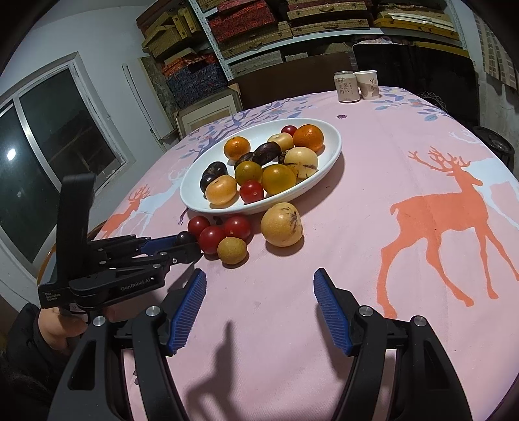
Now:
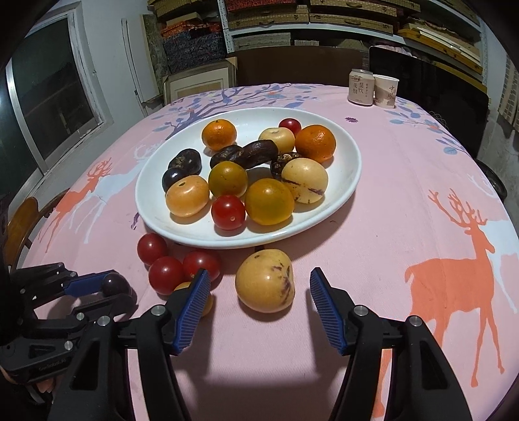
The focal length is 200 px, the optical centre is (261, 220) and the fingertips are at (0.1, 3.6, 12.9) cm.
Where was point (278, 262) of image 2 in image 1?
[286, 206]
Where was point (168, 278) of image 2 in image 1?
[214, 239]
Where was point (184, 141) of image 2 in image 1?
[210, 158]
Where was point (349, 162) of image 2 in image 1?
[334, 144]
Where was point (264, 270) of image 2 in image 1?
[276, 210]
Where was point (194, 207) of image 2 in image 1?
[227, 195]
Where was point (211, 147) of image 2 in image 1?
[232, 158]
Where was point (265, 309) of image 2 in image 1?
[282, 240]
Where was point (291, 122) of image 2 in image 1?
[290, 128]
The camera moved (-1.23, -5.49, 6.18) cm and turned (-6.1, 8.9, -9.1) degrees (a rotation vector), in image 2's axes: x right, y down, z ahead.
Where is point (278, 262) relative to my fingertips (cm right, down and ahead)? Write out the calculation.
Match in image 1: (286, 206)
Lens distortion: small
Without the rotation = (286, 206) rotated by (6.1, -8.9, 9.1) degrees = (259, 186)
Shift in y = 186 − 262 = -76 px
Pixels from centre = 186 − 220 = -34 px
Depth = (focal length × move down − pixels from centre × move ahead) / shift = (200 × (-5.49) − (-34) × 6.18) / (-76) = (-1098 − (-210.12)) / (-76) = -887.88 / (-76) = 11.7 cm
Right of the camera = (x − centre x) × depth / focal length = (278 − 261) × 11.7 / 200 = 1.0 cm
Down from the camera = (y − centre y) × depth / focal length = (262 − 220) × 11.7 / 200 = 2.5 cm
From the fingertips = (right, down, depth) − fingertips = (1.0, 2.5, 11.7) − (0.1, 3.6, 12.9) = (0.9, -1.1, -1.2) cm
Is that point where the fingertips would close? maybe
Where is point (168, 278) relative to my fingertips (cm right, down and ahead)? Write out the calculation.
Match in image 1: (214, 239)
Lens distortion: too large to triangulate
Depth ≈ 12.9 cm
Right of the camera ≈ -6.6 cm
Down from the camera ≈ 4.2 cm
From the fingertips = (right, down, depth) − fingertips = (-6.6, 4.2, 12.9) − (0.1, 3.6, 12.9) = (-6.7, 0.6, 0.0) cm
Is that point where the fingertips would close? no
